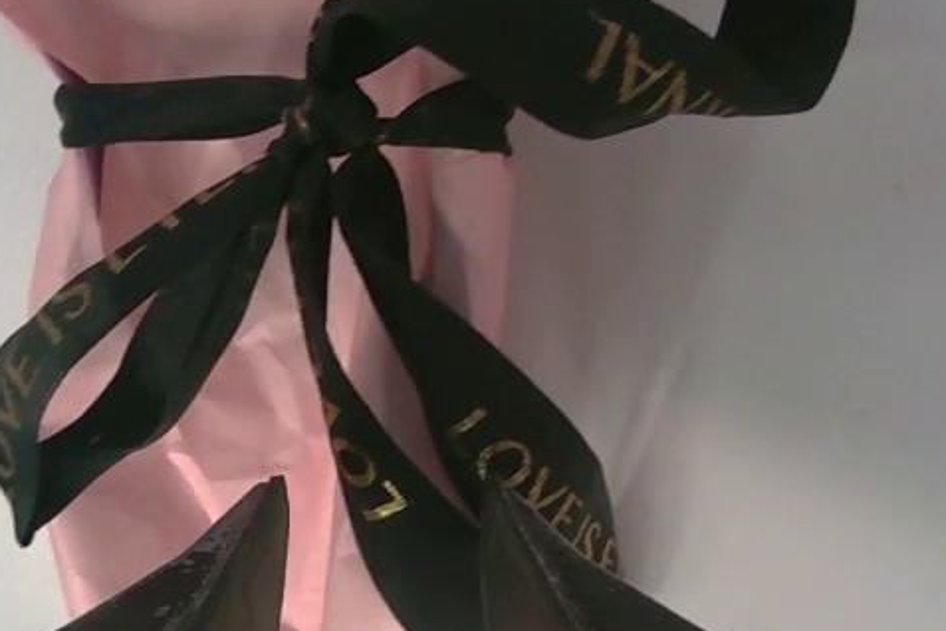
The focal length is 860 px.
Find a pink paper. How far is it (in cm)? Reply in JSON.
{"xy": [165, 2], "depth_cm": 17.2}
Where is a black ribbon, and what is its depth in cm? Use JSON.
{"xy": [568, 48], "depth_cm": 12.6}
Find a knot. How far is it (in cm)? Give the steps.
Pixel: (334, 122)
Opposite edges: (286, 128), (378, 113)
Size in pixels = sqrt((378 - 286)^2 + (128 - 113)^2) = 93 px
Real size ≈ 1.4 cm
Depth = focal length * real size / size in pixels = 860 * 1.4 / 93 = 12.9 cm
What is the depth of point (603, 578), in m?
0.101
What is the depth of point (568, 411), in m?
0.207
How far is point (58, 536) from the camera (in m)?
0.196
